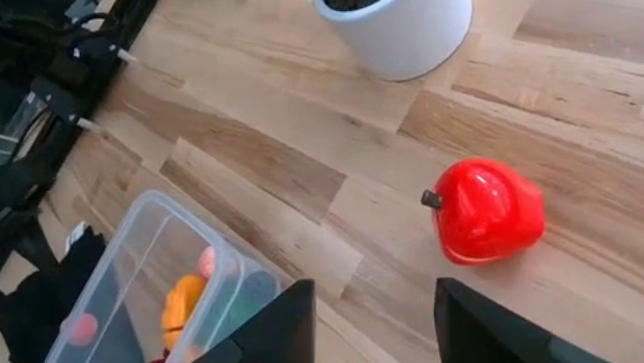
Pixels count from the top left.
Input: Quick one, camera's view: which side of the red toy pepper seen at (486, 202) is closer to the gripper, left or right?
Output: left
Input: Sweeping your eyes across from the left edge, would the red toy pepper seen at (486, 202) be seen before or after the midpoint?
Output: after
